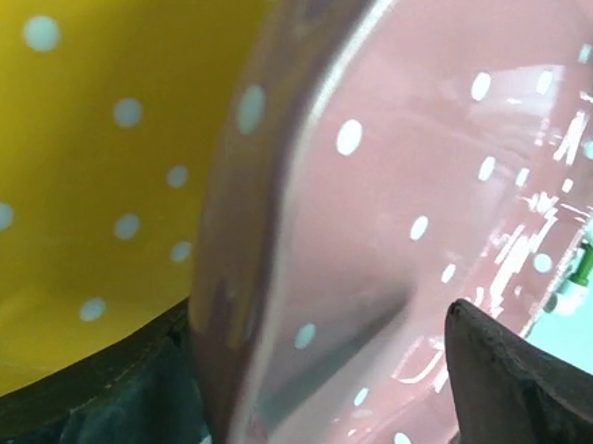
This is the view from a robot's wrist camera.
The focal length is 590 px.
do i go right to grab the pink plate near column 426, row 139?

yep

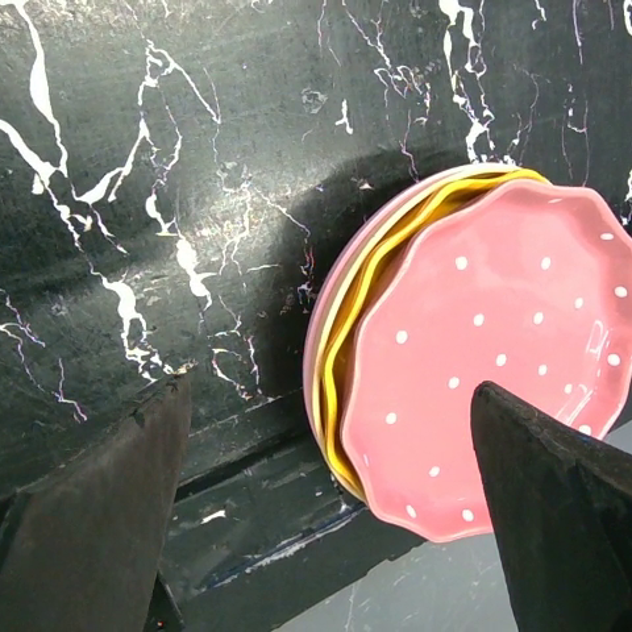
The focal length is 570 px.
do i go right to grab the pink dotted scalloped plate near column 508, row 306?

yep

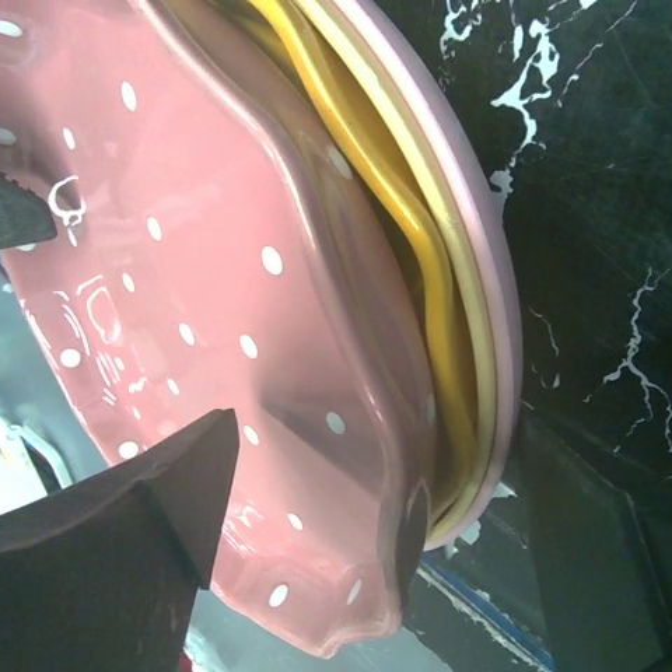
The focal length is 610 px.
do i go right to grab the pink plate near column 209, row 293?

nope

